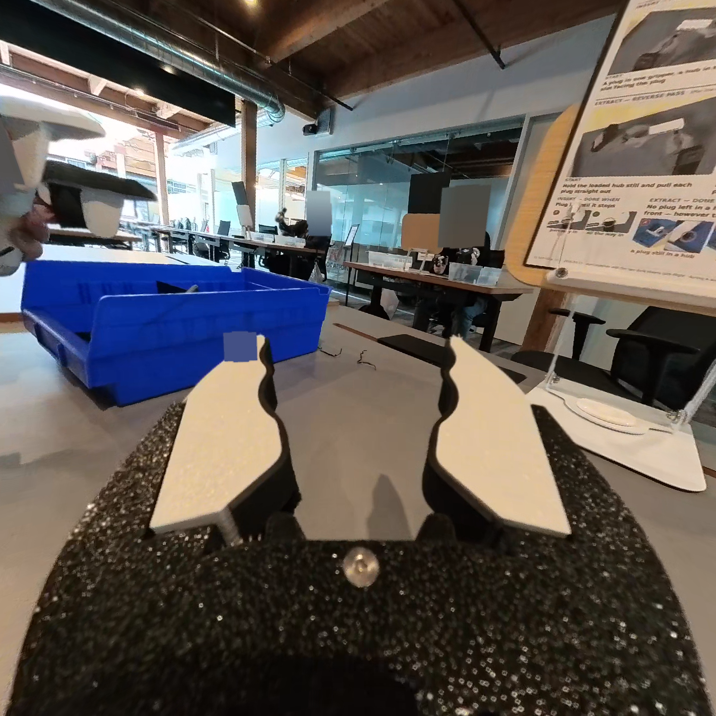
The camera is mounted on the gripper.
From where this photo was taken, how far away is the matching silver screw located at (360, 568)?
about 5.2 cm
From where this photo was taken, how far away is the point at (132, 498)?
about 6.3 cm
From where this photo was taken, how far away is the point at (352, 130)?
about 485.6 cm
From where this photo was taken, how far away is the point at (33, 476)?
about 19.1 cm
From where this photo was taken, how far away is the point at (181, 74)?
about 403.1 cm
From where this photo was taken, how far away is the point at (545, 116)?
about 314.5 cm
